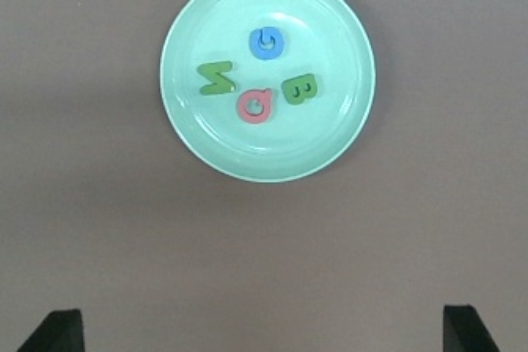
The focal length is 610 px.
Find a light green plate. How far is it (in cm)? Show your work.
Pixel: (266, 58)
Edges: (161, 75), (374, 75)
Size in the image = 374 − 161 = 213 px
Real size ≈ 19.9 cm
Depth = focal length × real size / size in the image = 610 × 19.9 / 213 = 57.0 cm
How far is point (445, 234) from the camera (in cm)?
61.3
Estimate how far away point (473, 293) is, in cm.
62.3
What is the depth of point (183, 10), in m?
0.554
